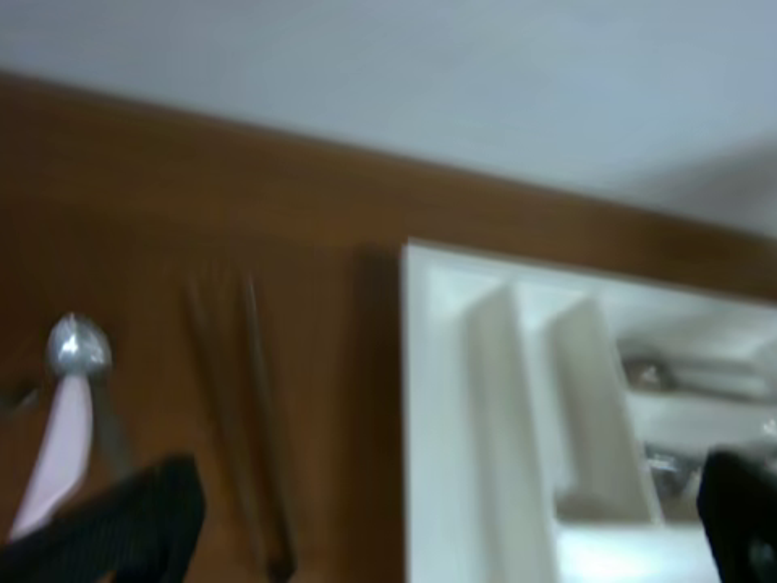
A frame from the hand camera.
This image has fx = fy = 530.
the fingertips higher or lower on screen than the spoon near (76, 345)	Lower.
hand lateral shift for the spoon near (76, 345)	0.25 m left.
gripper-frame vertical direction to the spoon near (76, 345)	Down.
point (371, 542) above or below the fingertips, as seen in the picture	Below.
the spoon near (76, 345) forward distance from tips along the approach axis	0.22 m.
